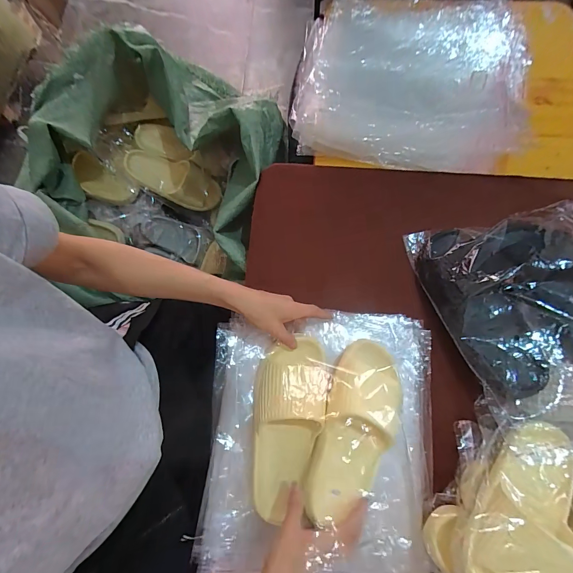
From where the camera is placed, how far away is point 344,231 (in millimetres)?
641

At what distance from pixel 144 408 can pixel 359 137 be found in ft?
1.998

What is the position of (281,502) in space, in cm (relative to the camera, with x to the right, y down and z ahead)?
(-0.7, 30.8, 42.6)

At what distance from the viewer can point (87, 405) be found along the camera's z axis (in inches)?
11.51

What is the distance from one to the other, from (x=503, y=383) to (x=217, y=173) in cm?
82.4

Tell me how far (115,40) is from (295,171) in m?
0.463

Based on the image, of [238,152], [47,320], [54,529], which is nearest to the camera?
[54,529]

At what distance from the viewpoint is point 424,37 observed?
69.7 cm

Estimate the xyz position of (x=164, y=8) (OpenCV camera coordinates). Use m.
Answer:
(-0.648, -1.464, 1.730)

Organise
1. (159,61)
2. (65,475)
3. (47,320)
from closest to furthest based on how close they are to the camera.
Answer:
(65,475), (47,320), (159,61)

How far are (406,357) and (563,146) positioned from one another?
60.0 centimetres

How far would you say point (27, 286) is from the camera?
26.4cm

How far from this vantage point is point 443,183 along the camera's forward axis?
620 mm

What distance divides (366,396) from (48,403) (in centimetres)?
35.1

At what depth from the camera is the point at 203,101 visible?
87.2cm

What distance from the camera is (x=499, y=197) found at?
0.620 meters

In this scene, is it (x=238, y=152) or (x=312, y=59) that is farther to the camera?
(x=238, y=152)

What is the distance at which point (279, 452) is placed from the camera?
0.459 meters

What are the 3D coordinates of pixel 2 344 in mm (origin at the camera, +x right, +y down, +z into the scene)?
(-210, 43, 223)

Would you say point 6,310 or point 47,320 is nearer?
point 6,310

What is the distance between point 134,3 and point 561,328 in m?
2.441

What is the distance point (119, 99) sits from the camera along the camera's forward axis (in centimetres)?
80.1
